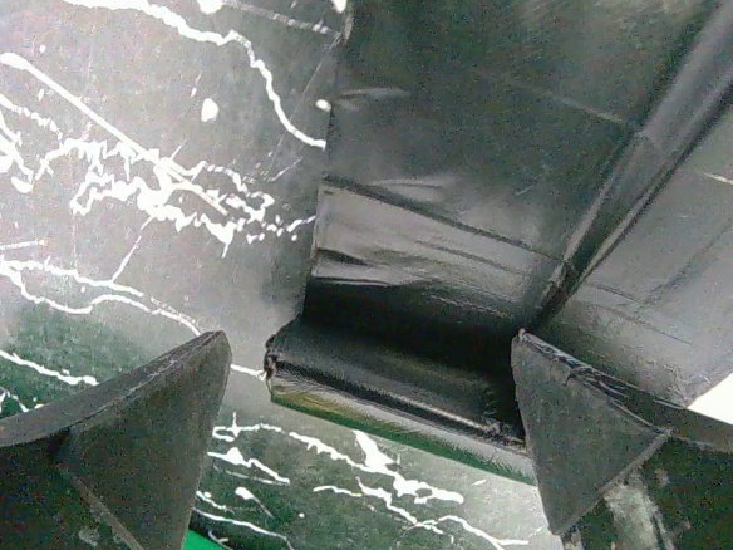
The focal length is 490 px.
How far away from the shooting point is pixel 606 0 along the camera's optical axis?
0.109 meters

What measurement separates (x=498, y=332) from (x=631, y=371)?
4.1cm

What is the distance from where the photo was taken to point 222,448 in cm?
19.8

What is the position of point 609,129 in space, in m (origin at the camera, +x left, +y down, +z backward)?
(-0.060, -0.036, -0.119)

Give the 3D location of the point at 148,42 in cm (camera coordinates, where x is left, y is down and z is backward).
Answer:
(6.0, -6.4, -13.5)

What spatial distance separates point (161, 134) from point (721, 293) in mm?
164

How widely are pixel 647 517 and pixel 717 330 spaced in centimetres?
8.5

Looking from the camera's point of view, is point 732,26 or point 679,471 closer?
point 679,471

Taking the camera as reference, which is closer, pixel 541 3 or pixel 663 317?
pixel 541 3

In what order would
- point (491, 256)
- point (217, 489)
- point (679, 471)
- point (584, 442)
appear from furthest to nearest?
point (217, 489) → point (491, 256) → point (584, 442) → point (679, 471)

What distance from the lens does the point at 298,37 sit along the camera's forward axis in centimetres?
12.6

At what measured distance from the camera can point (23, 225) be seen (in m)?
0.170

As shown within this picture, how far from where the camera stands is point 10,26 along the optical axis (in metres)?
0.141

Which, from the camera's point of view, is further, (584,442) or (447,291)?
(447,291)

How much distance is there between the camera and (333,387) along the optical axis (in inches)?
5.68

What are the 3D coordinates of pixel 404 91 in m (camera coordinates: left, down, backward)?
(-0.010, -0.047, -0.126)

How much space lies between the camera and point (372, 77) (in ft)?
0.414

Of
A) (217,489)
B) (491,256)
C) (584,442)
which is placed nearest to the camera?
(584,442)

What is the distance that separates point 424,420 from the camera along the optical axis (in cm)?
14.3

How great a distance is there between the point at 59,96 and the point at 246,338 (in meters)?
0.094

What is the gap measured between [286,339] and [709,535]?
11.2 cm

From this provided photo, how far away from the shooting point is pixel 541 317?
14.4cm

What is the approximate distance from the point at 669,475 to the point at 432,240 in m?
0.086
